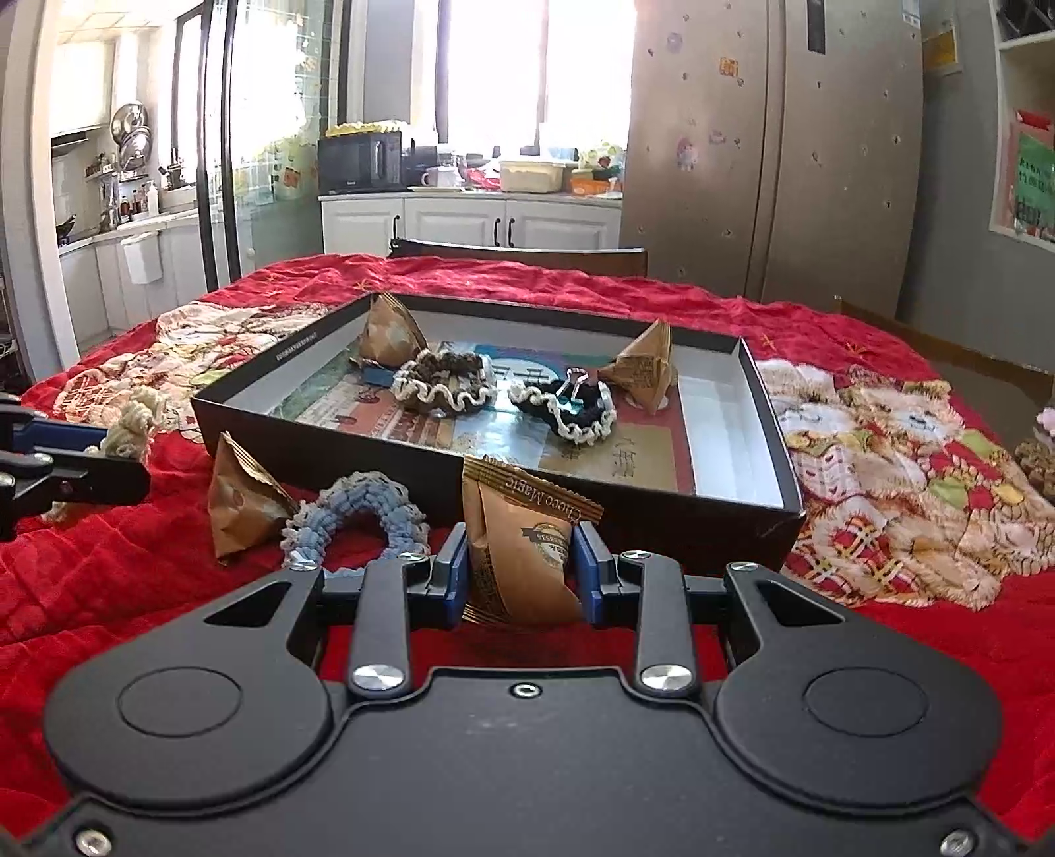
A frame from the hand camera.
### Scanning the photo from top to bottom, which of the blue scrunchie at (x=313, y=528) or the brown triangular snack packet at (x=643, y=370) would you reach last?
The blue scrunchie

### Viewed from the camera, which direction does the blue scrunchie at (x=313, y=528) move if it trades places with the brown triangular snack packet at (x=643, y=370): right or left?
Right

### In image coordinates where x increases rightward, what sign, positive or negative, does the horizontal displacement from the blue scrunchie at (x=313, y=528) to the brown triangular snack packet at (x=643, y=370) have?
Positive

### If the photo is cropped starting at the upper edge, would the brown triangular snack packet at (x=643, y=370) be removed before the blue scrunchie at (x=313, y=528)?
Yes

